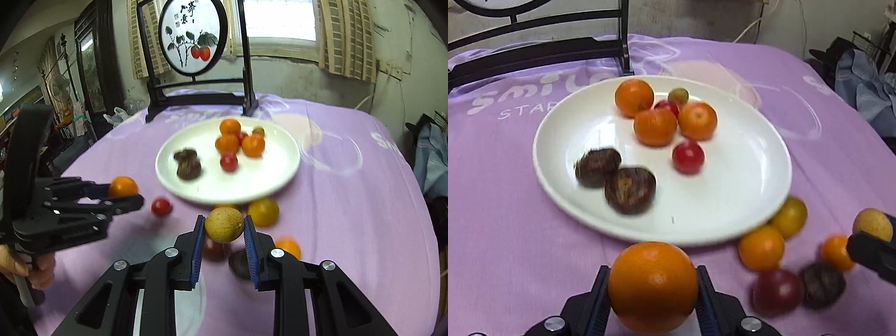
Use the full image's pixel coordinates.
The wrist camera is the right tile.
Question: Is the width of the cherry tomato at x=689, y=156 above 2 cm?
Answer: yes

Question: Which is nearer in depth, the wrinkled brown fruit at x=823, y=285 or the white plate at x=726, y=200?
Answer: That would be the wrinkled brown fruit.

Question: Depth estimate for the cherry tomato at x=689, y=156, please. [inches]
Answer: Approximately 9.5 in.

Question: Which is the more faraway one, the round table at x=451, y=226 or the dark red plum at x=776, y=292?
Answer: The round table is further.

